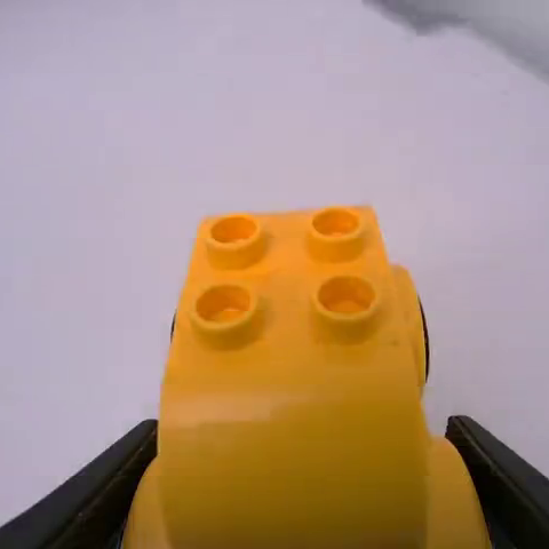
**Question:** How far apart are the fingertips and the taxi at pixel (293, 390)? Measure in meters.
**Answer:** The taxi at pixel (293, 390) is located 0.043 meters from the end effector's fingertips.

